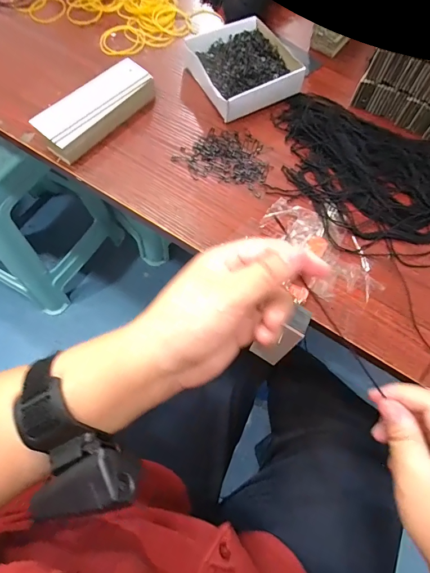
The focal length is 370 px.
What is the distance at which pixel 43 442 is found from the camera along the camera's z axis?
225 mm

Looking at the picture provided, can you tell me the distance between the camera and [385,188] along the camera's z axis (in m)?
0.36

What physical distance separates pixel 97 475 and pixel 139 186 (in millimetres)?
255

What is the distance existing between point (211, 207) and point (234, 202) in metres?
0.02

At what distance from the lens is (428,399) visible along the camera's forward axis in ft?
0.76

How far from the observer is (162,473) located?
1.199 ft

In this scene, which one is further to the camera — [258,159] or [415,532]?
[258,159]

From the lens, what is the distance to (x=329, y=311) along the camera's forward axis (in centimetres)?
31.1

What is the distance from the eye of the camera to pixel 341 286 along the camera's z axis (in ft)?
1.05

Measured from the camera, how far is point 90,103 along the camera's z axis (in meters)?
0.36

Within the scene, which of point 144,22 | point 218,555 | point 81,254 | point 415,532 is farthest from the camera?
point 81,254

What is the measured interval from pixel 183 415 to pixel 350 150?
0.36m

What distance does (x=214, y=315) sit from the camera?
204 millimetres

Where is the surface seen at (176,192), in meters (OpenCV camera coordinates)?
(-0.037, -0.091, 0.359)

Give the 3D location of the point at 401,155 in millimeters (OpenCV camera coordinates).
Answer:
(184, -130, 366)

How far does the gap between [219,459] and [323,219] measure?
0.33m

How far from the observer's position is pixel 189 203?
13.95 inches

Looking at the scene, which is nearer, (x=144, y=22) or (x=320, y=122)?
(x=320, y=122)

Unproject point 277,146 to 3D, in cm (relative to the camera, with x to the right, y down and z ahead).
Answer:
(6.5, -14.6, 38.6)

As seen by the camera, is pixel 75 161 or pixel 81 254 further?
pixel 81 254

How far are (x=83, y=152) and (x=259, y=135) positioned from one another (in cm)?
18.2

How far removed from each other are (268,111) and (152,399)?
0.33m

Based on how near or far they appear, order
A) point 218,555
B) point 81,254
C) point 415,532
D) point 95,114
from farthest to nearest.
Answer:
point 81,254, point 95,114, point 218,555, point 415,532
